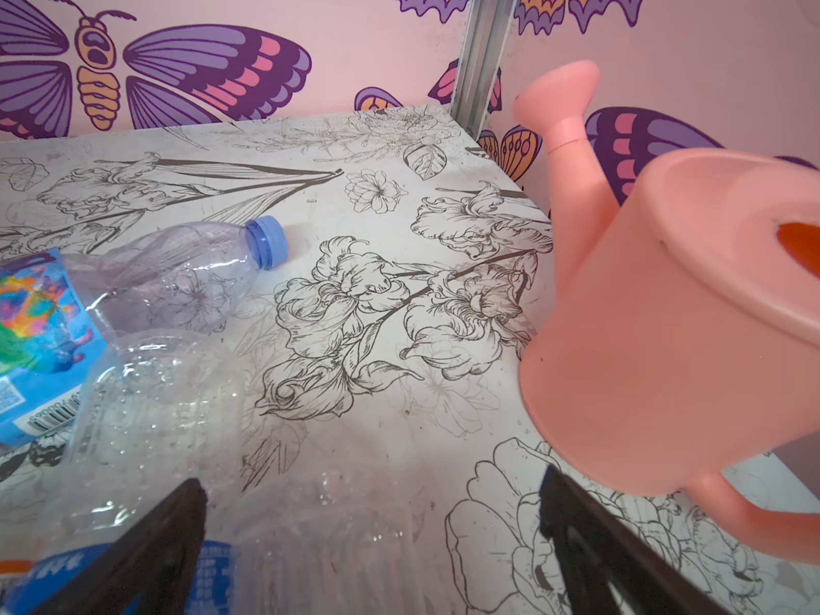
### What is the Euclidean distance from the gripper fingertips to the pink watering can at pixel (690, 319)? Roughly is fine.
Estimated at 11 centimeters.

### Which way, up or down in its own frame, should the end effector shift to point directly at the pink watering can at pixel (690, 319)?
Move up.

